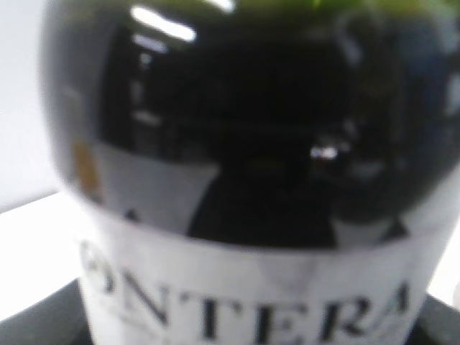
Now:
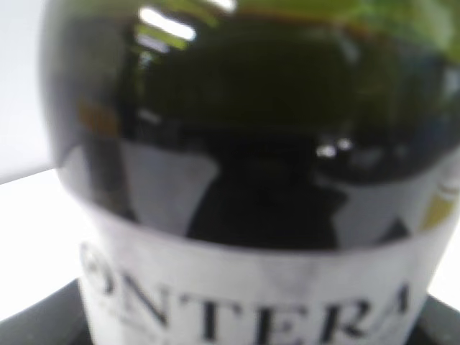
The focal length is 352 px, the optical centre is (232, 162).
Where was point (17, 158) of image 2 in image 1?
[14, 186]
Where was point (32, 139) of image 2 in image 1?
[26, 170]
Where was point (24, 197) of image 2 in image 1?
[19, 219]
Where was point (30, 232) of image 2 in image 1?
[25, 249]
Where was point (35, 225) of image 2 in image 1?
[29, 243]
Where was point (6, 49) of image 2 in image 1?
[5, 101]
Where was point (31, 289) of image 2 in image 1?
[26, 294]
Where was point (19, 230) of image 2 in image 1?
[16, 247]
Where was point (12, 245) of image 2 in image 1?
[11, 259]
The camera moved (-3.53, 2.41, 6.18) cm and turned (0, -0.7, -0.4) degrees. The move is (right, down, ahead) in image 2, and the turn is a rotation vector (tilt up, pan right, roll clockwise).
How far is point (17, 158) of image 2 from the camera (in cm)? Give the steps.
Match in image 1: (14, 186)
Lens distortion: small
Corrected for the turn = (14, 186) rotated by (0, 0.7, 0.4) degrees = (20, 184)
Shift in y = 184 - 158 = 26 px
Pixels from centre = 184 - 162 = 22 px
Depth = (focal length · move down - pixels from centre · move ahead) / shift = (352 · 2.41 - 22 · 6.18) / 26 = (848.32 - 135.96) / 26 = 712.36 / 26 = 27.4 cm
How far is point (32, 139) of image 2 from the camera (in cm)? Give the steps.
Match in image 1: (26, 170)
Lens distortion: small
Corrected for the turn = (26, 170) rotated by (0, 0.7, 0.4) degrees = (32, 169)
Shift in y = 169 - 139 = 30 px
Pixels from centre = 169 - 162 = 7 px
Depth = (focal length · move down - pixels from centre · move ahead) / shift = (352 · 2.41 - 7 · 6.18) / 30 = (848.32 - 43.26) / 30 = 805.06 / 30 = 26.8 cm
